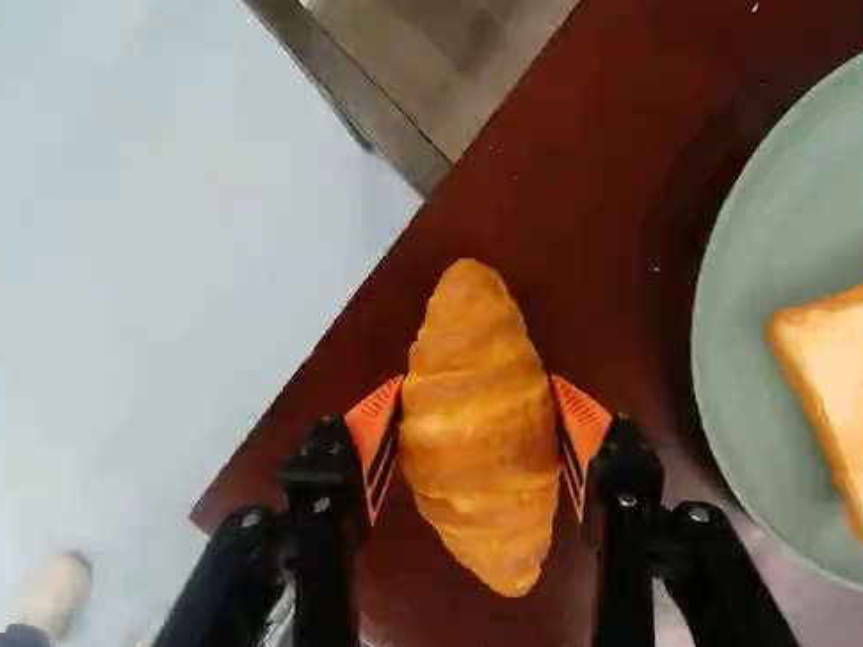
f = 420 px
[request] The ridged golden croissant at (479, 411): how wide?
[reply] 59 millimetres.
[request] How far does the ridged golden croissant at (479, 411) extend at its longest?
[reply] 129 millimetres.
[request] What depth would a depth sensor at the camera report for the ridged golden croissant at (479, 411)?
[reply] 154 millimetres.
